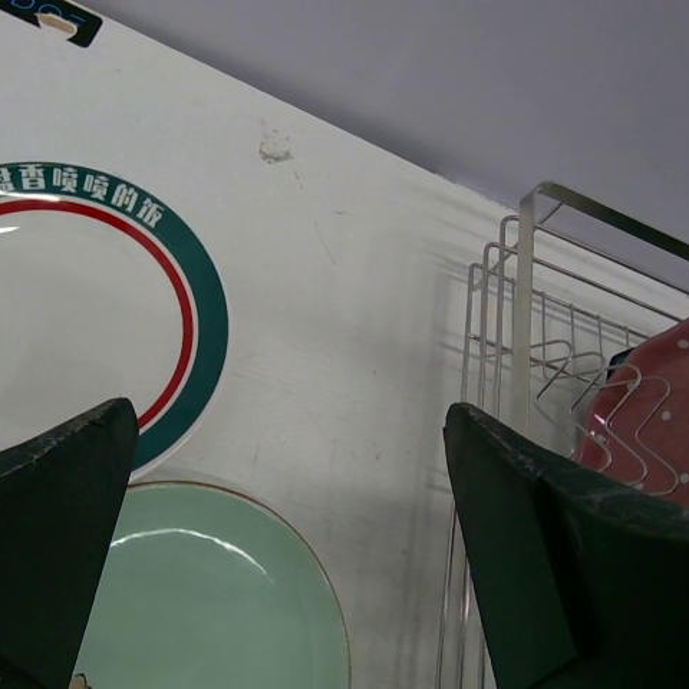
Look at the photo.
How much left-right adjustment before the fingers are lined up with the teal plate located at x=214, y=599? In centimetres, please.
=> 4.6 cm left
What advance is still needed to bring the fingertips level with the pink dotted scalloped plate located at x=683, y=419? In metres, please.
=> 0.119 m
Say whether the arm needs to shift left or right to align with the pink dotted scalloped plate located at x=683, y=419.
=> right
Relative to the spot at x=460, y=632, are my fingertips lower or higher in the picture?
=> higher
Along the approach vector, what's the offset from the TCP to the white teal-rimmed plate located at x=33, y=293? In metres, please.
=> 0.151 m
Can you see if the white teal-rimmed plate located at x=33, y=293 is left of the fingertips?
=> yes
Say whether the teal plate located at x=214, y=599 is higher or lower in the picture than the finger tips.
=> lower
